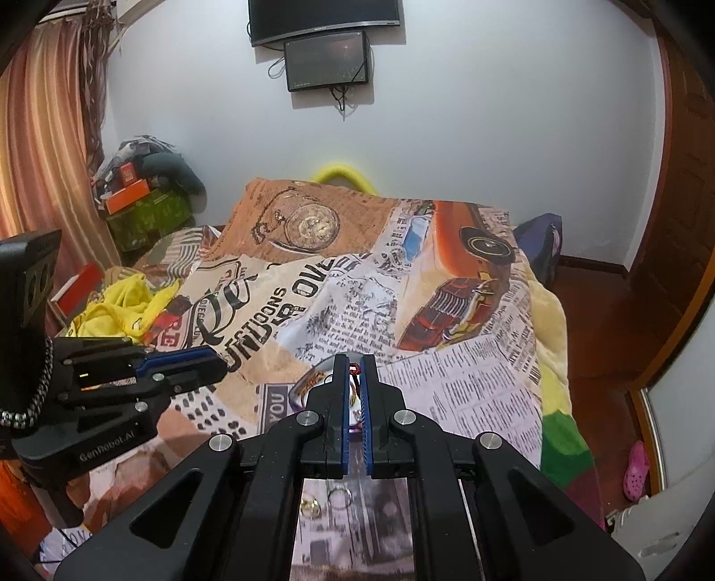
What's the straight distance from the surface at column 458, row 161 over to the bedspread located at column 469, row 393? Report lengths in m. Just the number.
1.292
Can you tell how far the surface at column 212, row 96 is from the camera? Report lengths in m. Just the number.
1.133
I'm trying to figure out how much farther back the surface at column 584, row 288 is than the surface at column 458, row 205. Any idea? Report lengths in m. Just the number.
0.560
